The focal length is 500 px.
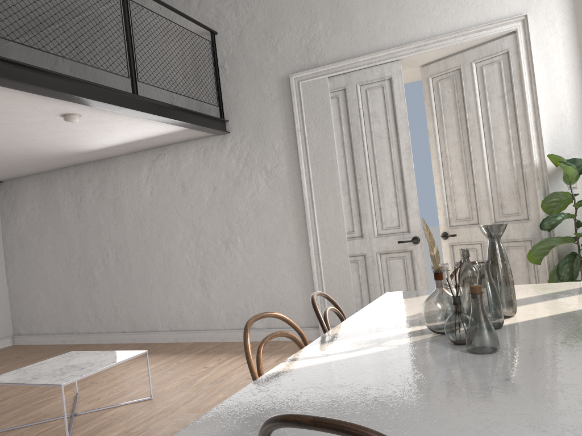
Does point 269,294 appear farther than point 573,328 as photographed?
Yes

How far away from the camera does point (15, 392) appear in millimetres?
4825

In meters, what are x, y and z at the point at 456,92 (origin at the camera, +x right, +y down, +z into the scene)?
(1.68, -1.32, 5.12)

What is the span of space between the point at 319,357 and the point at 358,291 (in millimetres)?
3654

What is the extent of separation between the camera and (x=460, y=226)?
5197 mm

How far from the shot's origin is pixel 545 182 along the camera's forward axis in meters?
4.53

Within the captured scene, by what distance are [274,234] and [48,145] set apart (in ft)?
8.74

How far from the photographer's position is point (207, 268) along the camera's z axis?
6.11 meters

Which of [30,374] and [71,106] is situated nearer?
[30,374]

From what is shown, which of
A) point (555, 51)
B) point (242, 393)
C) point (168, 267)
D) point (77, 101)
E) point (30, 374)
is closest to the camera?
point (242, 393)

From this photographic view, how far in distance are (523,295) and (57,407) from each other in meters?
3.70

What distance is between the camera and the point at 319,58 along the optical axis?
17.8 feet

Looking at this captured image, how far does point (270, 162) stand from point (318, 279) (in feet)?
4.66

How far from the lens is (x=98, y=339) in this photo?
6.85 metres

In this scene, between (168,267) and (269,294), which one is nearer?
(269,294)

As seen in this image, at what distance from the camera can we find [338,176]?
17.6 ft

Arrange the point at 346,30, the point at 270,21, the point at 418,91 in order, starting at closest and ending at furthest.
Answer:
the point at 346,30 < the point at 270,21 < the point at 418,91

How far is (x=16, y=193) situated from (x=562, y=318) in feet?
24.8

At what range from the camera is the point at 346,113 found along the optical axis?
536 cm

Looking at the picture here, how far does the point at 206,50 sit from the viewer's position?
237 inches

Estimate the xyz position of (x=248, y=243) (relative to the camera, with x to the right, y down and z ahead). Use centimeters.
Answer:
(-50, 25, 586)

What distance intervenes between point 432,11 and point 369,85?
916 mm

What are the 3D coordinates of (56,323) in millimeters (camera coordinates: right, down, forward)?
(-3355, 1447, 7213)
